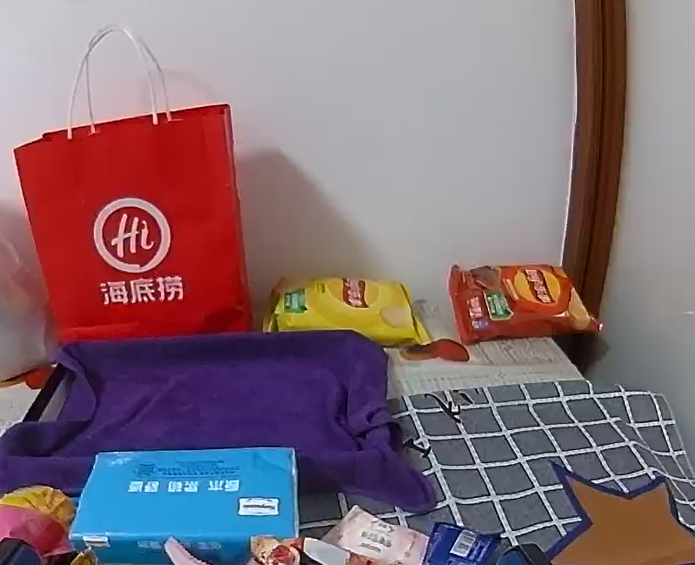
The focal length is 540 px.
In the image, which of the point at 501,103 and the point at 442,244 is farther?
the point at 442,244

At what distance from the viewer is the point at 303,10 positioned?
1.956ft

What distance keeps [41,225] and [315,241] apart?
34.5cm

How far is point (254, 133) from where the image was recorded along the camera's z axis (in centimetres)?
64.5

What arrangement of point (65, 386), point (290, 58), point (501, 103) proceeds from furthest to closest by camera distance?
point (501, 103) > point (290, 58) > point (65, 386)

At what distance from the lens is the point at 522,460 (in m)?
0.45

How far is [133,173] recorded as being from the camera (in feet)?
1.66

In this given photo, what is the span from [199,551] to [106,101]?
537 mm

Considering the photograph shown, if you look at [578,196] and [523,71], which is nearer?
[523,71]

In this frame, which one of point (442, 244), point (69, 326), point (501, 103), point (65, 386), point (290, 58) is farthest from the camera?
point (442, 244)

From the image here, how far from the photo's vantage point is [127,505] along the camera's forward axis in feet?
1.03

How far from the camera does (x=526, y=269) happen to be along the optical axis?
2.309ft

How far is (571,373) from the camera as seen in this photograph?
59.2 cm

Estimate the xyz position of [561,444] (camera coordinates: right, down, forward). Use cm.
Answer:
(20.7, 14.3, 46.5)

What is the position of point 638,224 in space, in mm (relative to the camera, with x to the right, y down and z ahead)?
(385, -93, 634)

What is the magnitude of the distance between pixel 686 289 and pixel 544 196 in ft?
0.83

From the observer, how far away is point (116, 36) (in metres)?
0.57

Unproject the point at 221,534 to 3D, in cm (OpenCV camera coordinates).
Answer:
(-7.7, 15.6, 30.2)

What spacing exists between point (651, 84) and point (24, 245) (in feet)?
2.76

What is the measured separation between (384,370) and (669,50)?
1.708 feet

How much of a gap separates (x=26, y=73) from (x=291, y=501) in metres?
0.60

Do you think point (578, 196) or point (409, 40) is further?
point (578, 196)

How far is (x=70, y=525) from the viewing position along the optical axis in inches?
12.31
